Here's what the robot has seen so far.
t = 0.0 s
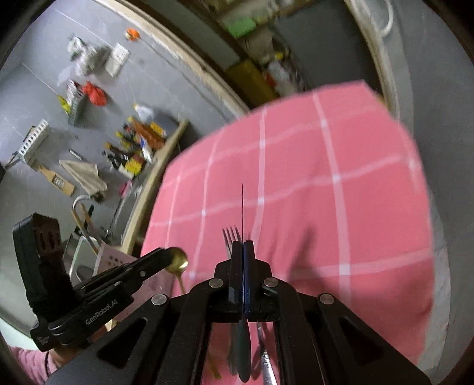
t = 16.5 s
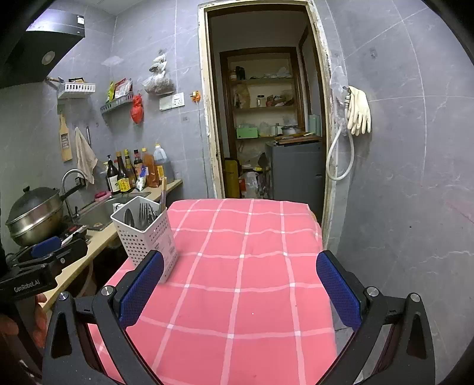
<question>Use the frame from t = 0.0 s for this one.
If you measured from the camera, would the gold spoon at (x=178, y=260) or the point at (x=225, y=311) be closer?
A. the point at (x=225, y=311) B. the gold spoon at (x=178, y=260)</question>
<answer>A</answer>
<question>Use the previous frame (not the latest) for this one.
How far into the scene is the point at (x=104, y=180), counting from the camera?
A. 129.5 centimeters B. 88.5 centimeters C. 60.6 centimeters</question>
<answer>B</answer>
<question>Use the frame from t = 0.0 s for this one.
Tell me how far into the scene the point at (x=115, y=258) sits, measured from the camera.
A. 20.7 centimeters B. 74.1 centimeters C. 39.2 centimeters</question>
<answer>A</answer>
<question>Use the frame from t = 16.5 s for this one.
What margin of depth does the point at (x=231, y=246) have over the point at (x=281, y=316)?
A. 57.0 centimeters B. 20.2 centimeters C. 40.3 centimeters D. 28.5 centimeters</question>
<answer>B</answer>
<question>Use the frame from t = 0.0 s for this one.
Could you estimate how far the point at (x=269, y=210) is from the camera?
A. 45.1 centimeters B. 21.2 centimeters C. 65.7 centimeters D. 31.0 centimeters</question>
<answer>B</answer>
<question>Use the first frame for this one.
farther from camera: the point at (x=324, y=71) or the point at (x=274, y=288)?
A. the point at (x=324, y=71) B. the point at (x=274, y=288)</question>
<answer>A</answer>
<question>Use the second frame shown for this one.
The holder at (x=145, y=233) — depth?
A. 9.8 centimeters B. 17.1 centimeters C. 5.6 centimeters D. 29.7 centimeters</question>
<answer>D</answer>
